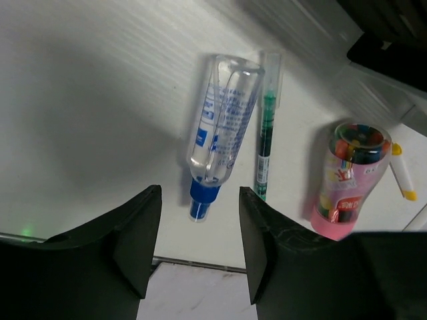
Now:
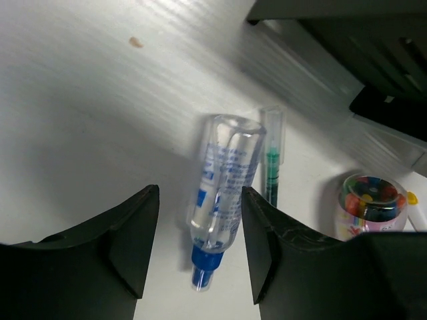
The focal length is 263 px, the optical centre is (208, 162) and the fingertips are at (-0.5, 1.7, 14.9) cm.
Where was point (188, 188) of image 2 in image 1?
[188, 126]
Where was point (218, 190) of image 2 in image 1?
[217, 127]
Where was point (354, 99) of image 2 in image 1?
[352, 46]
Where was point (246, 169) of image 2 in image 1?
[244, 106]
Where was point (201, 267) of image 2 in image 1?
[198, 200]
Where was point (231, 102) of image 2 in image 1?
[233, 42]
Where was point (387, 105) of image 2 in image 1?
[384, 52]
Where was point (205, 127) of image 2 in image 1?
[206, 66]
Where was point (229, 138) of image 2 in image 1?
[229, 77]
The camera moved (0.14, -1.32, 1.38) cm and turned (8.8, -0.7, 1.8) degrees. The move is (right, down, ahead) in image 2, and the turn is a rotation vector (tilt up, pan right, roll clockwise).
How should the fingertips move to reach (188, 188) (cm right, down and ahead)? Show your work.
Match in image 1: (188, 126)
Lens distortion: small
With the camera's turn undone = (188, 126) rotated by (-8.8, 0.7, -1.8) degrees = (191, 167)
Disparity in y = 167 − 188 = -21 px
Pixels from centre = 167 − 162 = 5 px
Depth = (focal length × move down − pixels from centre × move ahead) ÷ disparity = (263 × (-1.32) − 5 × 1.38) ÷ (-21) = (-347.16 − 6.9) ÷ (-21) = -354.06 ÷ (-21) = 16.9 cm
Right of the camera = (x − centre x) × depth ÷ focal length = (188 − 208) × 16.9 ÷ 263 = -1.3 cm
Down from the camera = (y − centre y) × depth ÷ focal length = (188 − 162) × 16.9 ÷ 263 = 1.7 cm
Offset = (right, down, depth) − fingertips = (-1.3, 1.7, 16.9) − (-0.5, 1.7, 14.9) = (-0.8, 0.0, 2.0) cm
If I closed now, would that point be between the fingertips? maybe
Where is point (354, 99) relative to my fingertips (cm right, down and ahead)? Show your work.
Match in image 1: (352, 46)
Lens distortion: small, but the shift is too small to rely on once the turn is undone
Depth ≈ 18.1 cm
Right of the camera ≈ 10.2 cm
Down from the camera ≈ -4.4 cm
Offset = (right, down, depth) − fingertips = (10.2, -4.4, 18.1) − (-0.5, 1.7, 14.9) = (10.7, -6.1, 3.2) cm
If I closed now, would that point be between the fingertips? no
